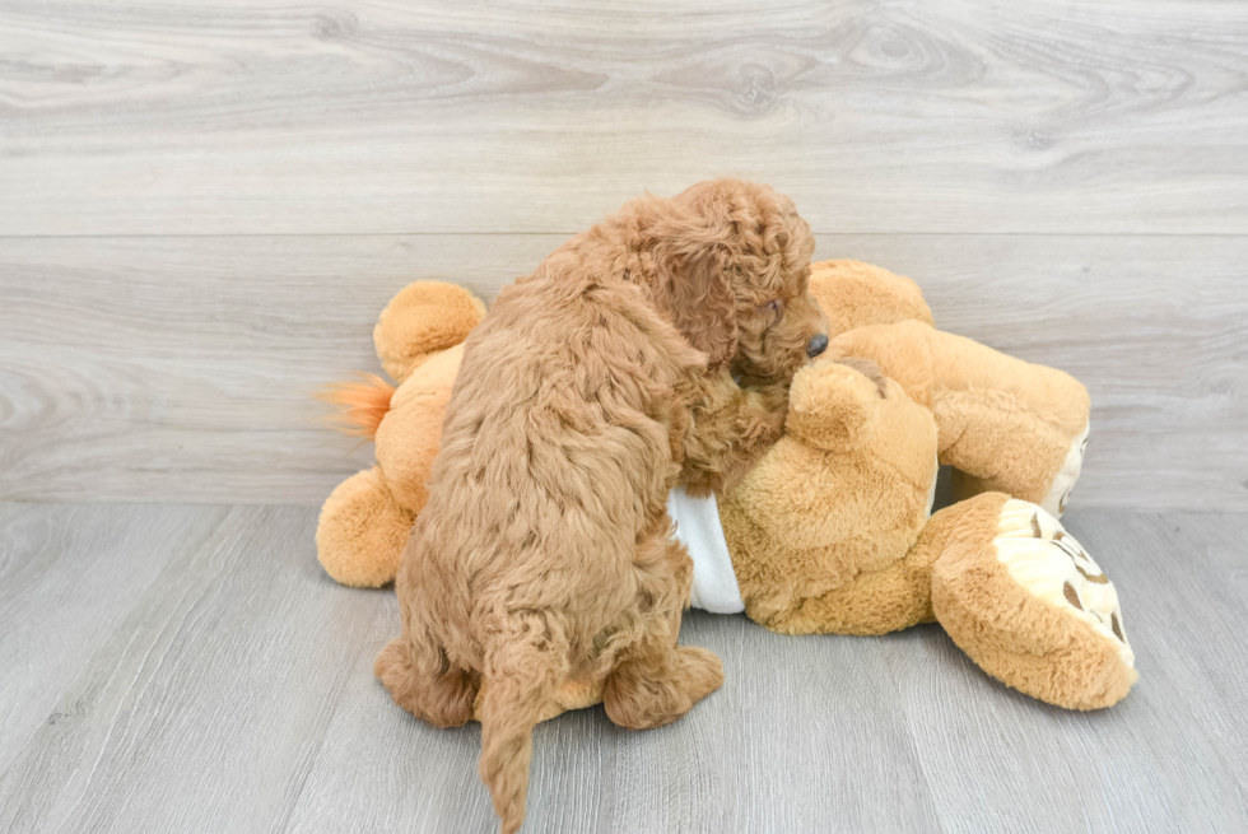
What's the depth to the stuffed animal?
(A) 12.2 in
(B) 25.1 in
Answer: (B) 25.1 in
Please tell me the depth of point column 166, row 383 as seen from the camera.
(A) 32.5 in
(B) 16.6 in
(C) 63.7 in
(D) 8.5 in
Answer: (A) 32.5 in
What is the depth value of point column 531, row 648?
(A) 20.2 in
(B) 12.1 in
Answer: (A) 20.2 in
